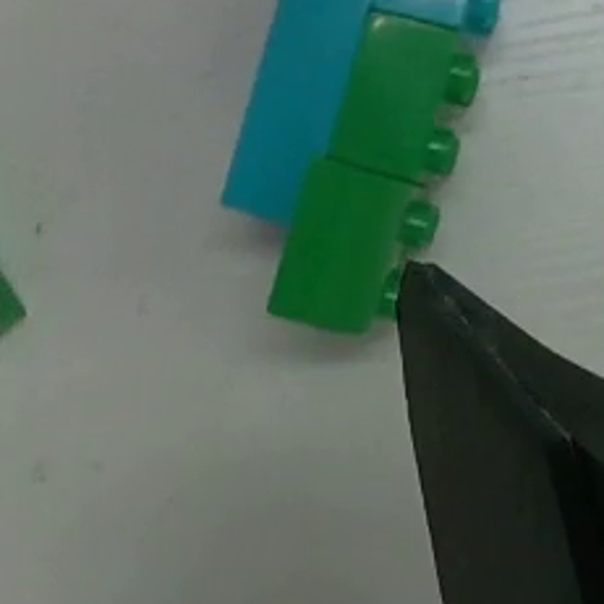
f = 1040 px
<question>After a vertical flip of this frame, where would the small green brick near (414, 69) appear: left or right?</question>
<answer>right</answer>
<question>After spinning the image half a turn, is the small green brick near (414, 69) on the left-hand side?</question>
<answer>yes</answer>
